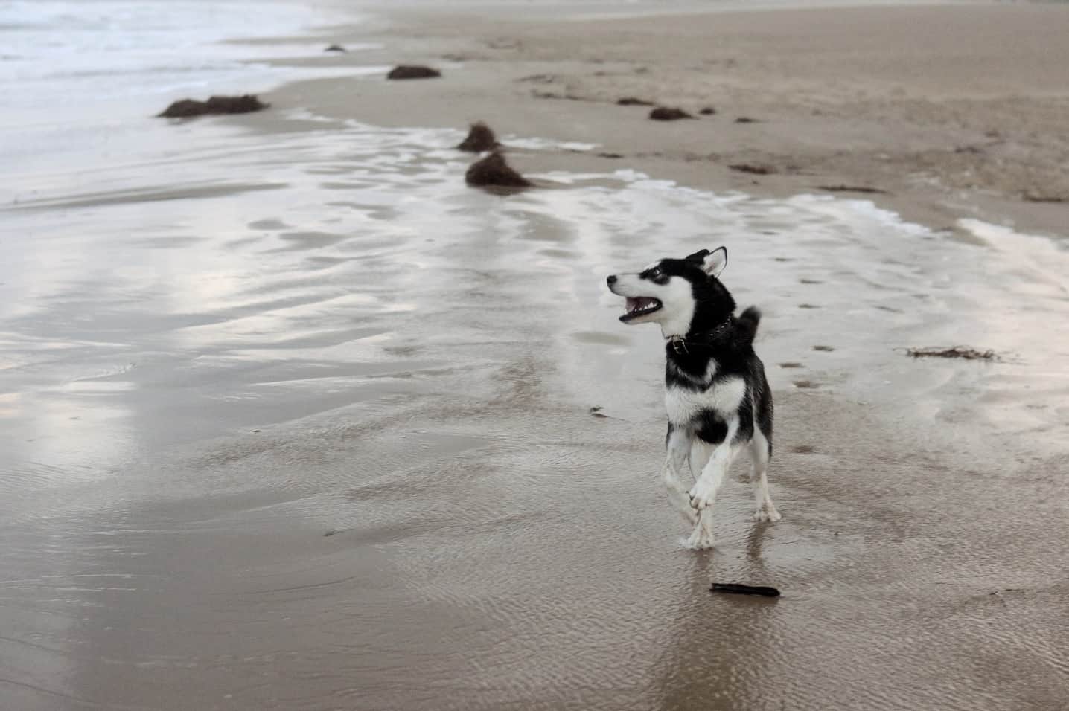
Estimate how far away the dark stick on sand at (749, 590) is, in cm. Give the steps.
Opposite edges: (710, 586), (780, 592)
Actual size ≈ 23.5 cm
Apparent size = √((780 - 710)² + (592 - 586)²) = 70 px
Focal length ≈ 1150 px
Depth = focal length · actual size / apparent size = 1150 · 23.5 / 70 = 386.1 cm
